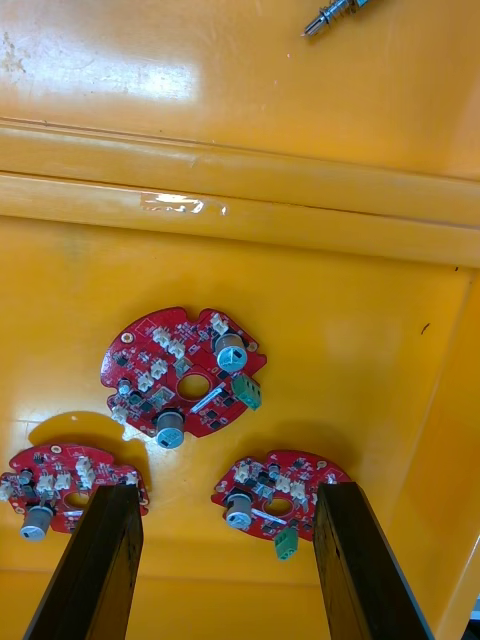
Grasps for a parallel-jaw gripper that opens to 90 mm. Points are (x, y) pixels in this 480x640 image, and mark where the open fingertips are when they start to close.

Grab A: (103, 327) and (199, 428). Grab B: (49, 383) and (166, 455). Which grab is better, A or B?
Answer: A

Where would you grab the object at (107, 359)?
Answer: [[165, 289], [267, 399]]

